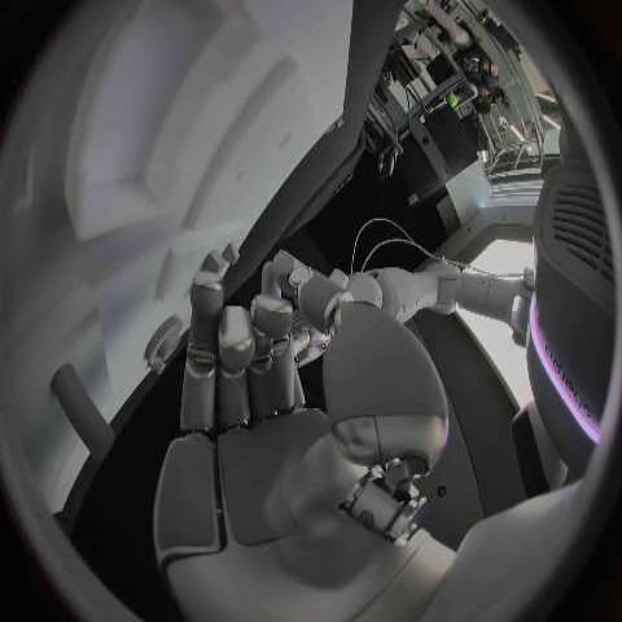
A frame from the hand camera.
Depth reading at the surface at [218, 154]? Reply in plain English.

The depth is 8.4 cm.

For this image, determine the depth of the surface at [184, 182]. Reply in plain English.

7.4 cm from the camera.

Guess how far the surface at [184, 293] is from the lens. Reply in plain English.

That's 18.3 cm.

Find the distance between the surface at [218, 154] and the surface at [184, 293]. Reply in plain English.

Estimated: 15.1 cm.

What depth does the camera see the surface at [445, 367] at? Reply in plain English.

Roughly 166.0 cm.

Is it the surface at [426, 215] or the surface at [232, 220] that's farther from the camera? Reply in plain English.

The farther one is the surface at [426, 215].

